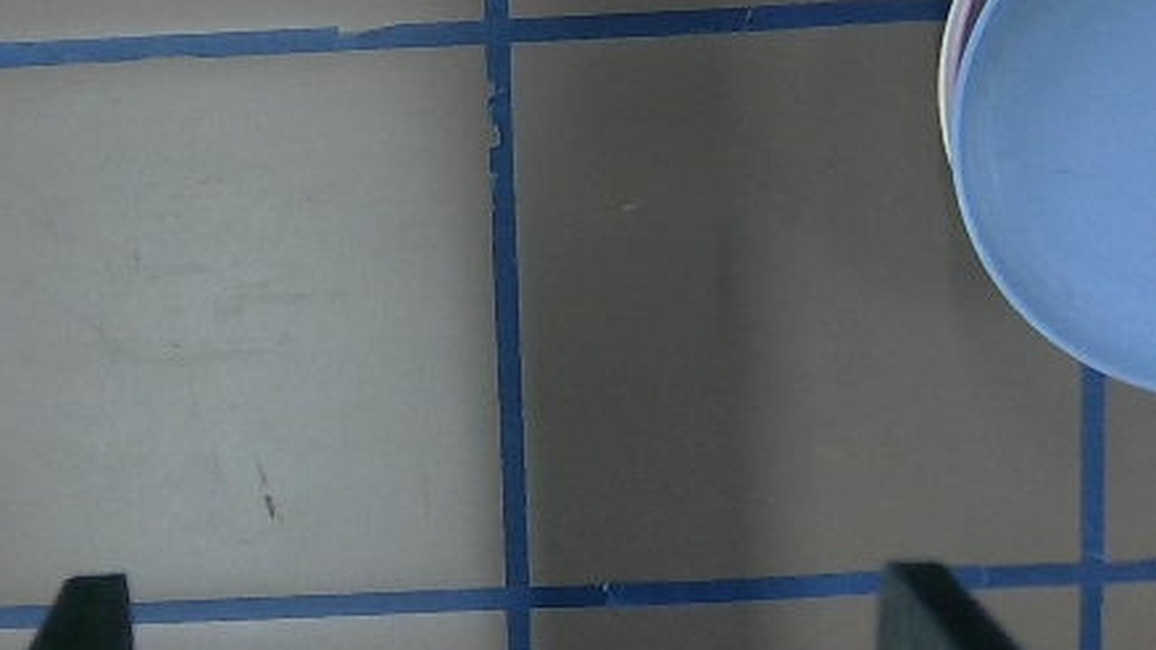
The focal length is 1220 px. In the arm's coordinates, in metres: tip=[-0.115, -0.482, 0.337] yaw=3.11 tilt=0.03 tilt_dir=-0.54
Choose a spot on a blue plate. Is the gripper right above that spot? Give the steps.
Blue plate: pixel (1094, 111)
Spot straight below the gripper: (452, 219)
Offset right in the image ≈ 0.256 m
Offset up in the image ≈ 0.043 m
Image right, in the arm's axes = (cos(yaw), sin(yaw)) = (cos(3.11), sin(3.11)) = (-1.000, 0.032)
Image up, in the arm's axes = (-sin(yaw), cos(yaw)) = (-0.032, -1.000)
Move = offset right · image right + offset up · image up = 0.256 · (-1.000, 0.032) + 0.043 · (-0.032, -1.000) = (-0.257, -0.035) m
Target = tip + move = (-0.115, -0.482) + (-0.257, -0.035) = (-0.372, -0.517) m
Distance to move = √((-0.257)² + (-0.035)²) = 0.259 m
Lined up (within 0.02 m)? 0.259 ≥ 0.02, so no
